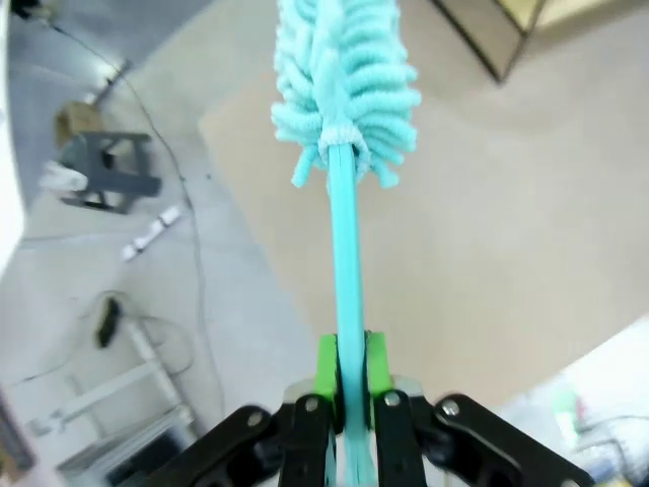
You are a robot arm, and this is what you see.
Where along the depth axis is pixel (154,428), counting from the camera? Round it.
1.5 m.
Where along the depth axis is pixel (548,247), counting from the camera? Round it.
0.4 m.
Where along the depth axis is pixel (84,184), counting from the camera? Round it.
1.2 m.
Where along the depth axis is pixel (155,181), counting from the camera? Round it.
1.6 m.
Where along the depth axis is pixel (74,433), counting from the camera? Round it.
2.0 m.
Where along the depth axis is pixel (120,172), counting from the camera? Round it.
1.4 m.
